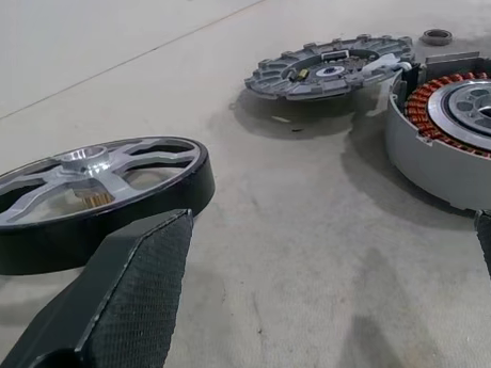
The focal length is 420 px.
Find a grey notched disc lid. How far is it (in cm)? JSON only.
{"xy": [321, 70], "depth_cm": 22.7}
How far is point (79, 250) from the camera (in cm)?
11.8
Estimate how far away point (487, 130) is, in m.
0.159
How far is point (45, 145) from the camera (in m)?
0.210
